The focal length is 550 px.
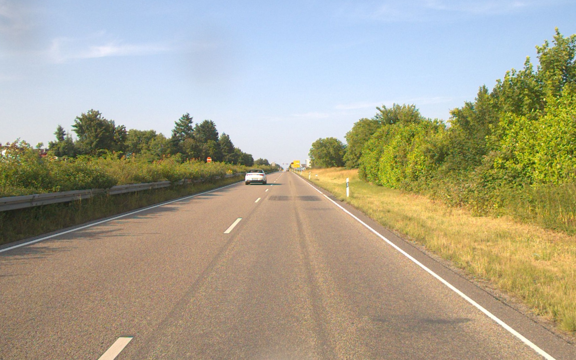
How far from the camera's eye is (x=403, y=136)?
3580cm

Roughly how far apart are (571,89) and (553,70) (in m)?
1.41

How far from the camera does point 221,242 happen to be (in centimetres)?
1141

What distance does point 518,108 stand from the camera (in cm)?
2199

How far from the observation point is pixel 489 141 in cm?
2222

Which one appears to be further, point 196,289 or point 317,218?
point 317,218

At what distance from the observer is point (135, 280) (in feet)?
24.9

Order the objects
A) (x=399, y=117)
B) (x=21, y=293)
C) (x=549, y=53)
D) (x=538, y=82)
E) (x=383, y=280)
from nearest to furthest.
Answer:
(x=21, y=293)
(x=383, y=280)
(x=549, y=53)
(x=538, y=82)
(x=399, y=117)

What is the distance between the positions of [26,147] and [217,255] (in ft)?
27.6

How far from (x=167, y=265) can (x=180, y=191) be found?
2308 centimetres

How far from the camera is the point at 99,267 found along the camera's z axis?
28.1 ft

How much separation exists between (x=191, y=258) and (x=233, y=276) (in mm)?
1756

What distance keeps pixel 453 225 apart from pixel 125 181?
12.7 meters

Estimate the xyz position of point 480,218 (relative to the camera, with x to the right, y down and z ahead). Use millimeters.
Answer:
(6464, 1241, 18427)

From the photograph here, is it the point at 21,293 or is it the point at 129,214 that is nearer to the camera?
the point at 21,293

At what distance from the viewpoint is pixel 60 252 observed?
995 centimetres

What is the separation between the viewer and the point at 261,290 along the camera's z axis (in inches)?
279

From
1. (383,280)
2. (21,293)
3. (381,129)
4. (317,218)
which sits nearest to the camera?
(21,293)

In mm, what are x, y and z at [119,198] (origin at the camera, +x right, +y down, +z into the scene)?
(-6272, 652, 20822)

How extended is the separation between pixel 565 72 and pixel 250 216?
13.9m

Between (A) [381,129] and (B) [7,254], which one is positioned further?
(A) [381,129]

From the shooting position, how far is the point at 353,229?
14.1 m

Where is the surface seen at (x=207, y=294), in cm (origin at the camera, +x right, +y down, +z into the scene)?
(-99, 134, 688)
